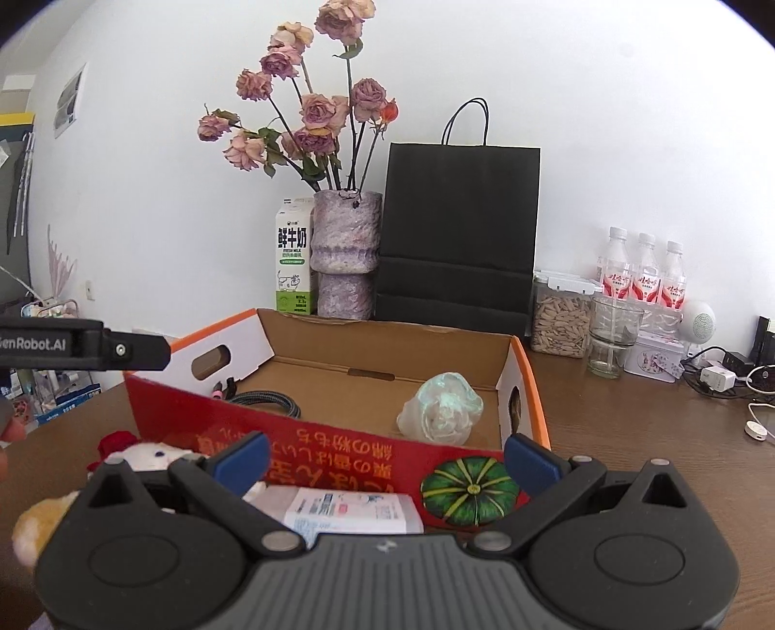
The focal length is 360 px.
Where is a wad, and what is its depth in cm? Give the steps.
Pixel: (441, 409)
Endpoints: (415, 395), (471, 430)
Apparent size = sqrt((471 - 415)^2 + (430 - 395)^2) = 66 px
Actual size ≈ 5.3 cm
Distance from the camera = focal length * actual size / apparent size = 360 * 5.3 / 66 = 28.9 cm
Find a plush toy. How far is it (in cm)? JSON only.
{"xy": [146, 455], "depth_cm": 17.3}
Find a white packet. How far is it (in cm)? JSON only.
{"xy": [351, 516], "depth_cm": 16.1}
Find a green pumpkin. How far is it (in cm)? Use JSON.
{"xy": [469, 489], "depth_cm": 19.9}
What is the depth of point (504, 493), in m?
0.194
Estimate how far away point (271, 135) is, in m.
0.551
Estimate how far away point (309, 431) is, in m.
0.208
